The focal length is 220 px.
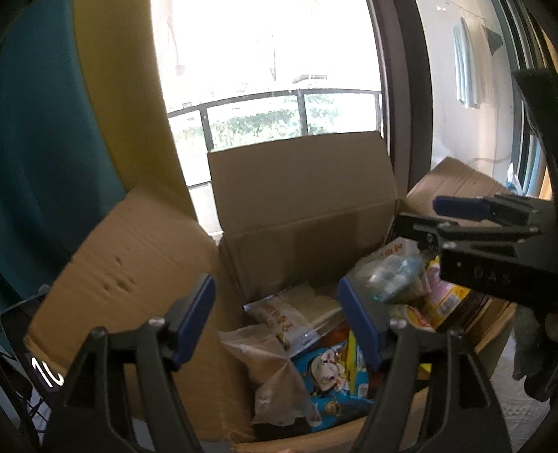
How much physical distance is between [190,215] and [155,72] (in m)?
0.160

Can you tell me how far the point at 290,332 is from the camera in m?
0.206

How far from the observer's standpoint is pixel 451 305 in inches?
7.18

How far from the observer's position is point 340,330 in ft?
0.691

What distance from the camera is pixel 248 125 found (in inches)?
60.44

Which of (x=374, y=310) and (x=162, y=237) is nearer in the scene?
(x=374, y=310)

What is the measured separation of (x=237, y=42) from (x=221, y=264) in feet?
5.570

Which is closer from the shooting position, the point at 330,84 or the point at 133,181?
the point at 133,181

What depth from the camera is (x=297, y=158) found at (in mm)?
284

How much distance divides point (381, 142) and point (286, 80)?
1513mm

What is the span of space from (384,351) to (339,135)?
0.294 meters

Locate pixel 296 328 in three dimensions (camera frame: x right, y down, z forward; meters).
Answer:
(0.018, 0.105, 0.209)

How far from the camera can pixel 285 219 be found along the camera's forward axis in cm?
28.2

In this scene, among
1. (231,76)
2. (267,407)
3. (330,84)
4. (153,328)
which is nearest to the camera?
(153,328)

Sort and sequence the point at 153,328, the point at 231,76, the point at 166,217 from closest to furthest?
the point at 153,328
the point at 166,217
the point at 231,76

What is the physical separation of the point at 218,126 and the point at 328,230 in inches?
58.72

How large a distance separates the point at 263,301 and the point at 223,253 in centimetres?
9.5

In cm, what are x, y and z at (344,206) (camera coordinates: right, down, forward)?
(9.0, -2.7, 29.2)

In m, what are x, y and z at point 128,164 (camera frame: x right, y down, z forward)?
(-0.132, -0.054, 0.156)

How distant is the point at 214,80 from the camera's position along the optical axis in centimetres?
129.4

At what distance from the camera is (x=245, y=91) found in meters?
1.407

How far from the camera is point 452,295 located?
0.610ft
